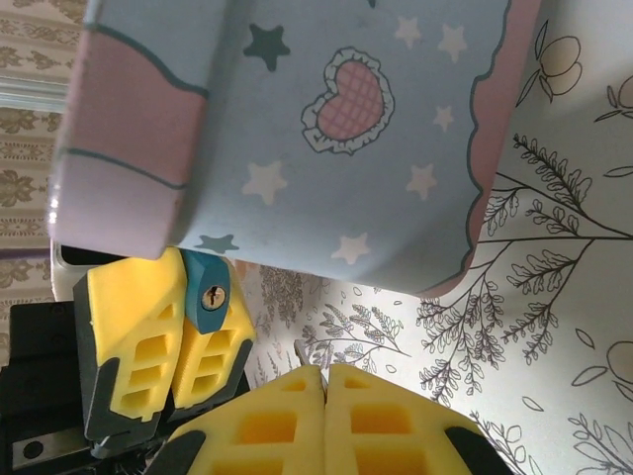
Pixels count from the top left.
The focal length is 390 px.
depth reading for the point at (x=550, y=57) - 4 in
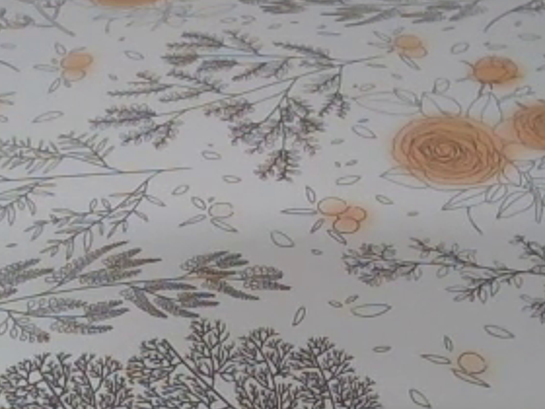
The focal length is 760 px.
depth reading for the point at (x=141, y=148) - 11 in
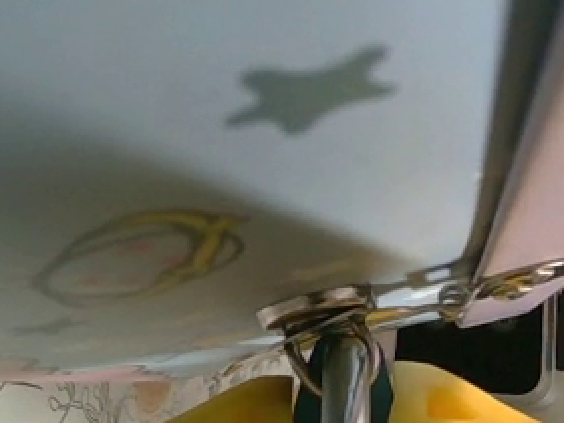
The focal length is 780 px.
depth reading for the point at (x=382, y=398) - 3 in
